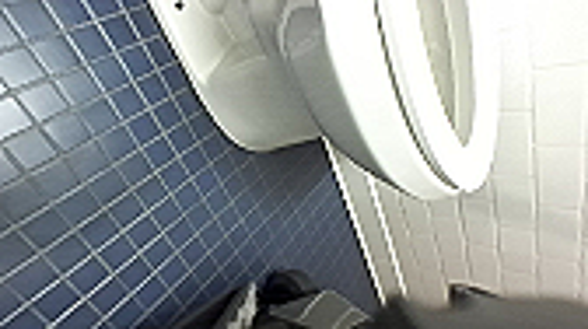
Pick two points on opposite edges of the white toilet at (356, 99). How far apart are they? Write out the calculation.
True span ~ 50.2 cm
Edge pixels: (204, 99), (495, 99)
Span in the image = 495 - 204 = 291 px
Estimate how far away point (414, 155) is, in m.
0.377
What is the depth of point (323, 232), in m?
0.924
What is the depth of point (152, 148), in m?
0.558
